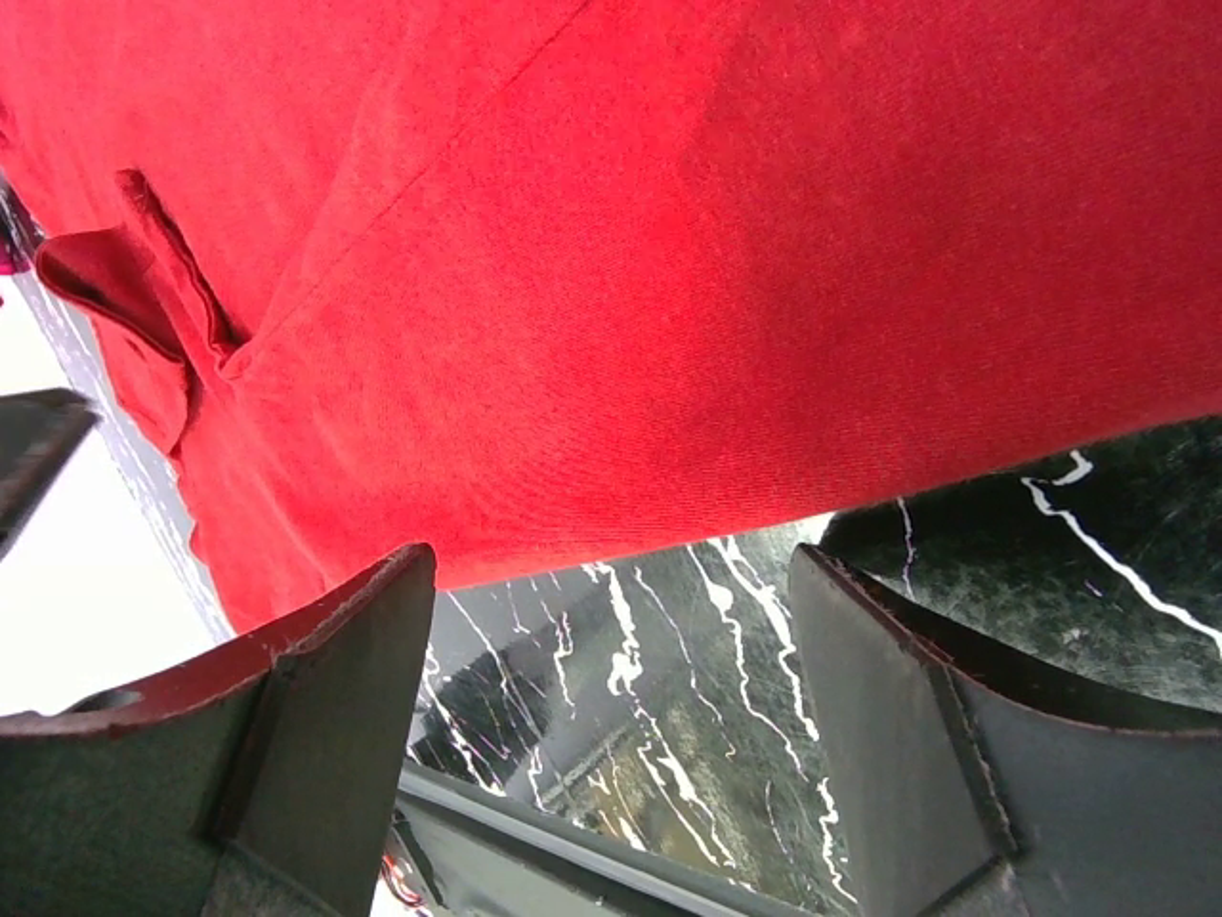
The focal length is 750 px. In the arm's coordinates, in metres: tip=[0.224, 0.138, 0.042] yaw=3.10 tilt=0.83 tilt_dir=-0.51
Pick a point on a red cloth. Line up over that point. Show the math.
Red cloth: at (524, 287)
Going straight down, the gripper lands at: (690, 512)
Error right in the picture ≈ -0.052 m
Error up in the picture ≈ 0.041 m
Picture right, in the arm's axes = (cos(yaw), sin(yaw)) = (cos(3.10), sin(3.10)) = (-0.999, 0.042)
Picture up, in the arm's axes = (-sin(yaw), cos(yaw)) = (-0.042, -0.999)
Move = error right × picture right + error up × picture up = -0.052 × (-0.999, 0.042) + 0.041 × (-0.042, -0.999) = (0.050, -0.043) m
Target = tip + move = (0.224, 0.138) + (0.050, -0.043) = (0.274, 0.095) m
Distance to move = √(0.050² + (-0.043)²) = 0.066 m
Lined up to begin with (within 0.02 m)? 0.066 ≥ 0.02, so no
